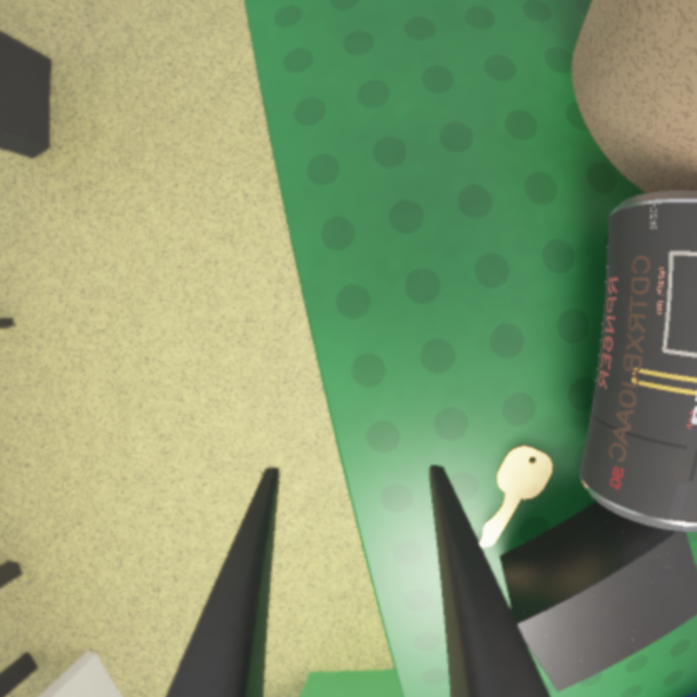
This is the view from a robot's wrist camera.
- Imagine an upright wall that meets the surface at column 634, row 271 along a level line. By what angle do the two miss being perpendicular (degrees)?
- 71 deg
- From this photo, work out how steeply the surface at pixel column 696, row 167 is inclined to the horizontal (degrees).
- 87 deg
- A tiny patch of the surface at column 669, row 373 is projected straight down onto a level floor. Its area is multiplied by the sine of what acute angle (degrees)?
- 47 deg
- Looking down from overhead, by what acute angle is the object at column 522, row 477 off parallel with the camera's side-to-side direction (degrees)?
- 67 deg
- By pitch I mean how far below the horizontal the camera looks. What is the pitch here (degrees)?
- 78 deg
